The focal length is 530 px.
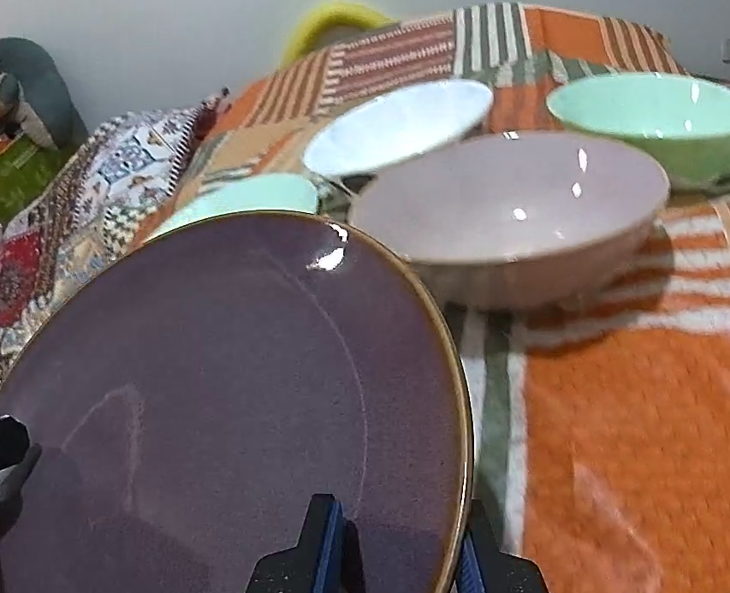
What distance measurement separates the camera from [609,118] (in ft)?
1.16

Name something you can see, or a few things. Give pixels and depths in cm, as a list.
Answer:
- pink bowl (517, 222): 29.3 cm
- white bowl (397, 123): 42.8 cm
- green bowl (654, 115): 34.2 cm
- counter (705, 418): 16.7 cm

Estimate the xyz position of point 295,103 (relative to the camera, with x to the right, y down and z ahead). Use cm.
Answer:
(-10.5, -29.4, 76.2)

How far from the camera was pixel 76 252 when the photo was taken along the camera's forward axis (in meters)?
0.77

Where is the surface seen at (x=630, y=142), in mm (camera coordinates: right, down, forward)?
(147, -93, 266)

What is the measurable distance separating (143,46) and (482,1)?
1032 mm

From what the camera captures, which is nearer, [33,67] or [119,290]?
[119,290]

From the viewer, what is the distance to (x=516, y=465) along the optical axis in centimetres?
18.3

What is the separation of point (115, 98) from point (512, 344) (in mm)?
1764

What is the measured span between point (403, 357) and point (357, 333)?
0.02 meters

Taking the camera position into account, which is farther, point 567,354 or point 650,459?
point 567,354

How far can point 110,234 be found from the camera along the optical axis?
27.77 inches

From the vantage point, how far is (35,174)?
55.97 inches

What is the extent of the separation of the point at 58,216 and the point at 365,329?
3.069 ft

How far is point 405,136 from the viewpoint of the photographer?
427 millimetres

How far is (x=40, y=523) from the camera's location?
148 millimetres

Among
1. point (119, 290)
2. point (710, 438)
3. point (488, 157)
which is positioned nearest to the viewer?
point (710, 438)

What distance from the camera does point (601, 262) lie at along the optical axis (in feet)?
0.65
